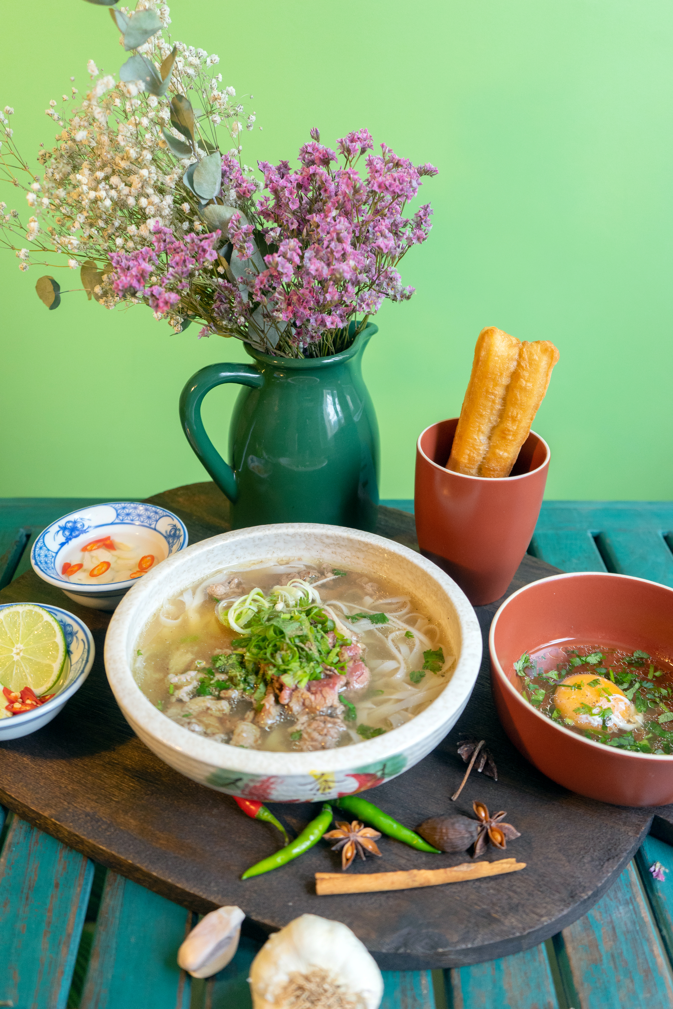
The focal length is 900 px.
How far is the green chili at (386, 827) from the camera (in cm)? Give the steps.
Edges: (342, 797), (436, 853)
True span ≈ 5.5 cm
Apparent span = √((436 − 342)² + (853 − 797)²) = 109 px
Depth = focal length × true span ÷ apparent span = 900 × 5.5 ÷ 109 = 45.4 cm
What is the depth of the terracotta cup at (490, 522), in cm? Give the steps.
Edges: (456, 418), (457, 583)
True span ≈ 10.8 cm
Apparent span = √((457 − 456)² + (583 − 418)²) = 165 px
Depth = focal length × true span ÷ apparent span = 900 × 10.8 ÷ 165 = 58.9 cm
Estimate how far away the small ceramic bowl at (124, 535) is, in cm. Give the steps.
Edges: (68, 597), (167, 509)
True span ≈ 8.8 cm
Apparent span = √((167 − 68)² + (597 − 509)²) = 132 px
Depth = focal length × true span ÷ apparent span = 900 × 8.8 ÷ 132 = 60.0 cm
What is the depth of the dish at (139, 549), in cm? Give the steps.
Edges: (66, 595), (165, 509)
True span ≈ 8.8 cm
Apparent span = √((165 − 66)² + (595 − 509)²) = 131 px
Depth = focal length × true span ÷ apparent span = 900 × 8.8 ÷ 131 = 60.5 cm
